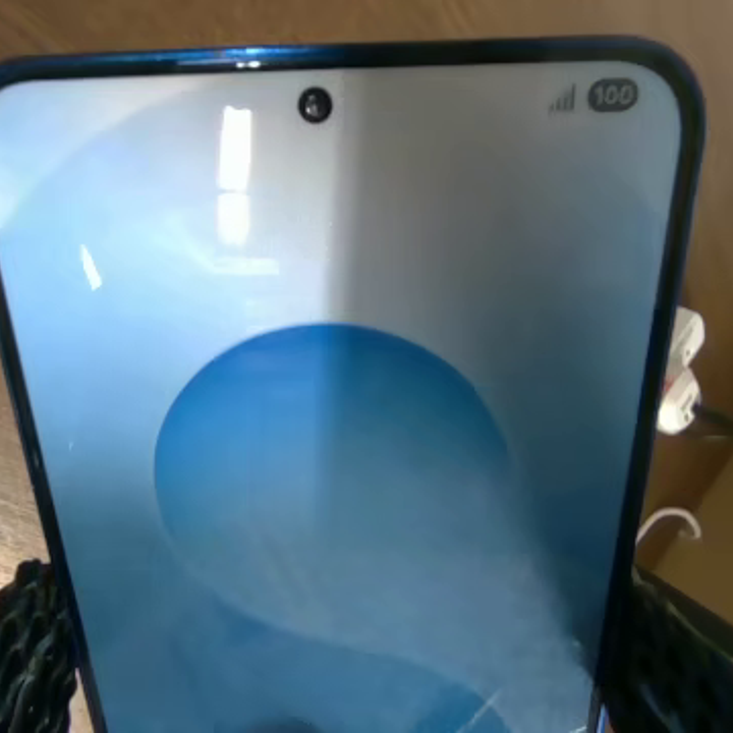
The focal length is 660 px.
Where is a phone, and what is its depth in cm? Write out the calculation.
Pixel: (332, 243)
Endpoints: (13, 399), (658, 383)
Span in the image = sqrt((658 - 13)^2 + (399 - 383)^2) = 645 px
True span: about 7.8 cm
Depth = focal length * true span / span in the image = 660 * 7.8 / 645 = 8.0 cm
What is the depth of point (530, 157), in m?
0.069
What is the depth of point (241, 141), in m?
0.069
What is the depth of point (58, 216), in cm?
7.3
